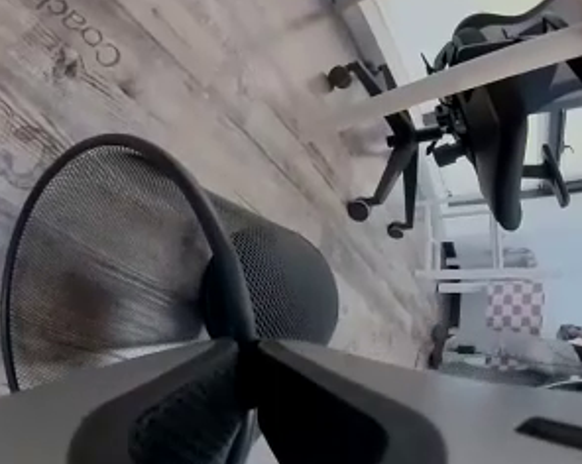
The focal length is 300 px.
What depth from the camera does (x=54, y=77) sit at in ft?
0.755

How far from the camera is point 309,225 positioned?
647 mm

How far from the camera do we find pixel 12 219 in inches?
8.19

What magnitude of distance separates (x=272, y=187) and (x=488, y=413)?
506 mm

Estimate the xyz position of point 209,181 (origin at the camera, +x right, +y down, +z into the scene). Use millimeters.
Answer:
(-118, -72, 417)

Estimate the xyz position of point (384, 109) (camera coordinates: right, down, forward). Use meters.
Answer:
(0.180, -0.226, 0.525)

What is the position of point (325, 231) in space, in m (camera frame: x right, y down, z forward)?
(0.081, -0.002, 0.706)

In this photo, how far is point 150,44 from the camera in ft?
1.076

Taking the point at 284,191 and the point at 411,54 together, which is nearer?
the point at 284,191

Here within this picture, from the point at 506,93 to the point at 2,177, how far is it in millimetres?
872

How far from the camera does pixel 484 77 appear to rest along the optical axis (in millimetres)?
418

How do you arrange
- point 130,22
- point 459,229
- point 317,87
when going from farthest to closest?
point 459,229
point 317,87
point 130,22

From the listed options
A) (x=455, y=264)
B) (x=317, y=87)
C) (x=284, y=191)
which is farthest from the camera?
(x=455, y=264)

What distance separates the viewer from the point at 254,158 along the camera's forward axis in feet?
1.652

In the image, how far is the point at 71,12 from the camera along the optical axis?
23.3 centimetres

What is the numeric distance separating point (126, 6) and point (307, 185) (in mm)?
478

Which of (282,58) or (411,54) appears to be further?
(411,54)

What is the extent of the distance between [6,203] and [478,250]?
281.2 cm

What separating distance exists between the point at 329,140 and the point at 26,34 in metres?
0.672

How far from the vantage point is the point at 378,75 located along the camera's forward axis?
1.041m

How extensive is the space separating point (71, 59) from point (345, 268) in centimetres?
72.8

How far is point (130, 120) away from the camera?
0.311m

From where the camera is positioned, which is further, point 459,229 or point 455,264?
point 455,264
